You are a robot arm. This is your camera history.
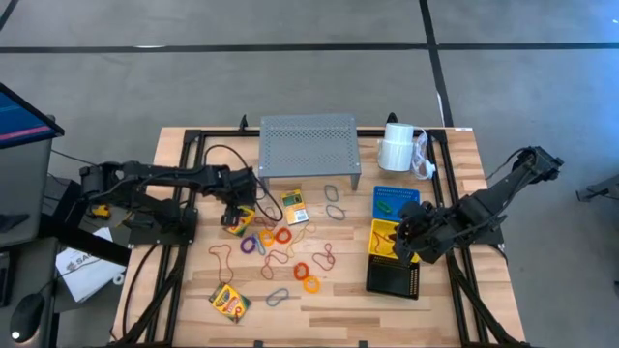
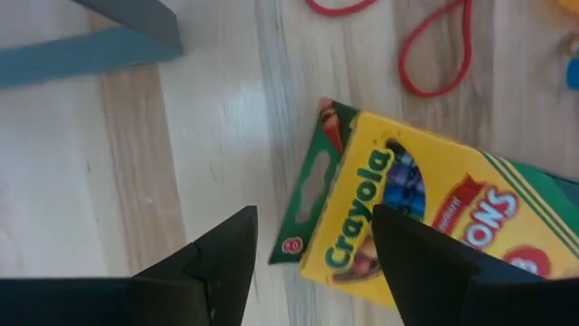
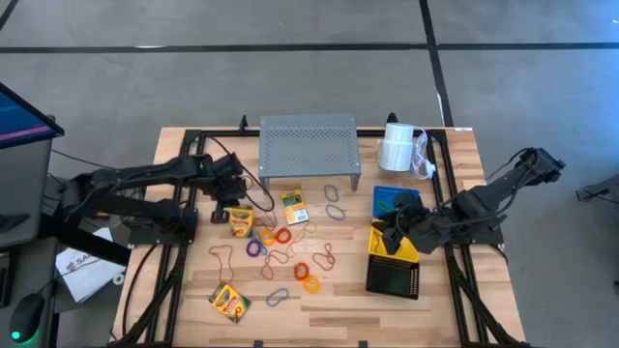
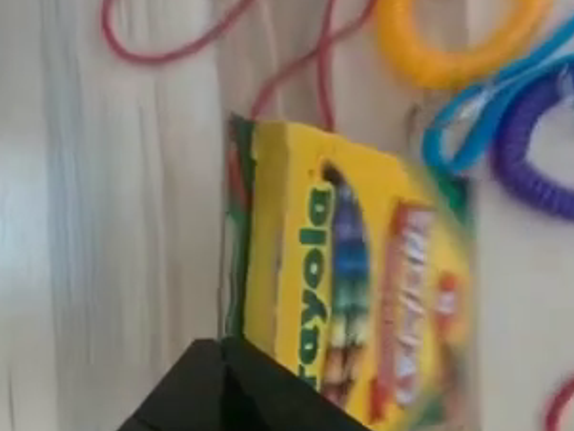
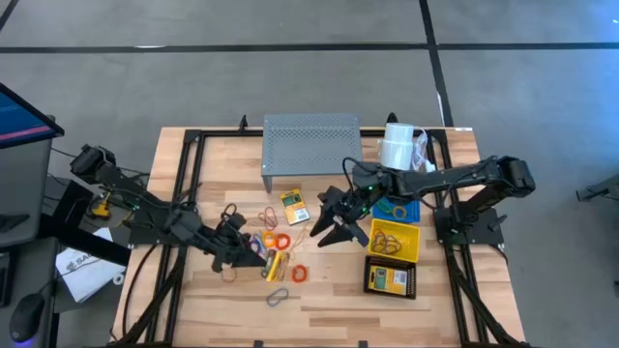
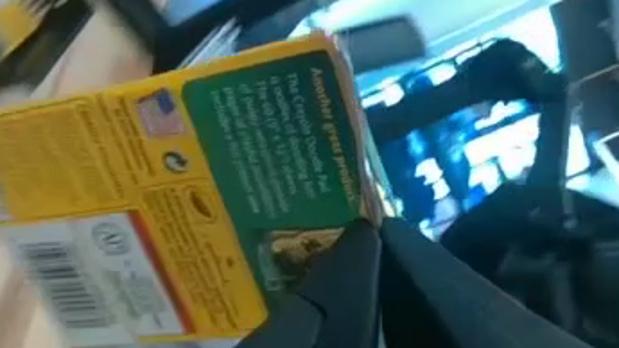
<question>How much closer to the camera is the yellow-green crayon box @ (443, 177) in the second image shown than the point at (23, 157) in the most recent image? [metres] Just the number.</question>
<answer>0.030</answer>
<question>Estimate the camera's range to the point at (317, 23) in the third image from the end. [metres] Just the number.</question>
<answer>0.197</answer>
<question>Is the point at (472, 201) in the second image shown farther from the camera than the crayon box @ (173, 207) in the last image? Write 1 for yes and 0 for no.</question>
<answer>0</answer>
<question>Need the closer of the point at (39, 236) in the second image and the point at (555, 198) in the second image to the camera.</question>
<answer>point at (555, 198) in the second image</answer>
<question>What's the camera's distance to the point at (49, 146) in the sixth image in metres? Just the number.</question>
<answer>0.133</answer>
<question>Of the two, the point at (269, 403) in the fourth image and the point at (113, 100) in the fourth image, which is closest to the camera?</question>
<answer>point at (269, 403) in the fourth image</answer>
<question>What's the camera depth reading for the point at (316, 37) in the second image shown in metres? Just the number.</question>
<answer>0.113</answer>
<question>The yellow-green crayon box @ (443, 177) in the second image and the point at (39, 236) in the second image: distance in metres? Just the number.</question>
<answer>0.185</answer>
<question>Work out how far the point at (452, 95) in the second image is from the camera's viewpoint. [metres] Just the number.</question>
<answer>0.111</answer>
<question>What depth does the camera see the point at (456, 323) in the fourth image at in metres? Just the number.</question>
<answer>0.201</answer>
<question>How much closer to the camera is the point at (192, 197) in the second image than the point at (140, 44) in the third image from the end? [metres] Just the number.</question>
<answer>0.054</answer>
